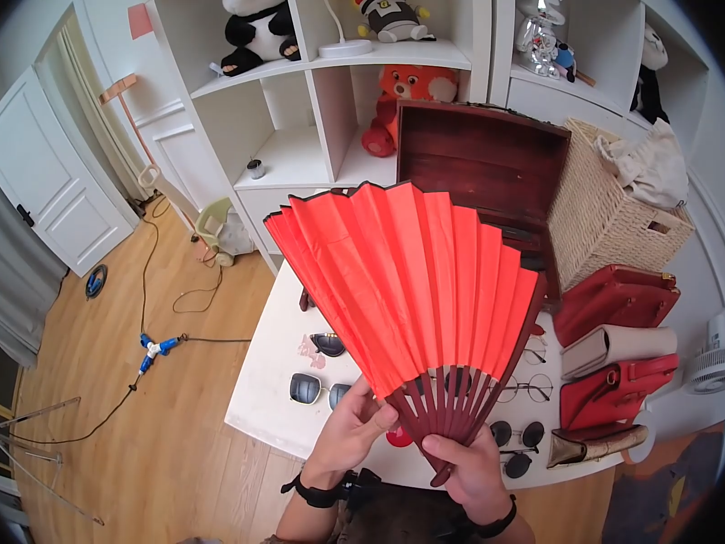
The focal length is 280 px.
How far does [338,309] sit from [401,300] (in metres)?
0.061

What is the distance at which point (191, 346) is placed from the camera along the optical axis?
1.254m

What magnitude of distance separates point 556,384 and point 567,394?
3.4 centimetres

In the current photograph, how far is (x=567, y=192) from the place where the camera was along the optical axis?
1.549 feet

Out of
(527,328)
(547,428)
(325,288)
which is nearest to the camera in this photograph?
(325,288)

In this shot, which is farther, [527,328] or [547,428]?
[547,428]

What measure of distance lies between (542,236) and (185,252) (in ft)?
6.528

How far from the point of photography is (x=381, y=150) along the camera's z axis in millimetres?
742

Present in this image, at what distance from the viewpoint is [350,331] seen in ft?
0.739

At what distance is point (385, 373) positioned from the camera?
0.226 m

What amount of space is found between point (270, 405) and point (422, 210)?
403 millimetres

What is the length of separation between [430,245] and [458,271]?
4.8 centimetres

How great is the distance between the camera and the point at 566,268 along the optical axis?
1.569ft

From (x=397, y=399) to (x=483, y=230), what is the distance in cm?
24.6

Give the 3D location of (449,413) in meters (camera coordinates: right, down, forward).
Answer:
(0.089, 0.141, 0.244)

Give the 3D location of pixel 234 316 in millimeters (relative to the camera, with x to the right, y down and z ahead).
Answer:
(-675, 235, 1342)

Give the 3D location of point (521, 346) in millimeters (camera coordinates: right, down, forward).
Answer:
(201, 93, 299)

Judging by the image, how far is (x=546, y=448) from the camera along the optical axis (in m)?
0.334

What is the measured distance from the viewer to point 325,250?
9.40 inches

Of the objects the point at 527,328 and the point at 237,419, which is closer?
the point at 527,328

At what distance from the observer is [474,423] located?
246 mm

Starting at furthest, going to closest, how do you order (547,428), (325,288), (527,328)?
(547,428)
(527,328)
(325,288)
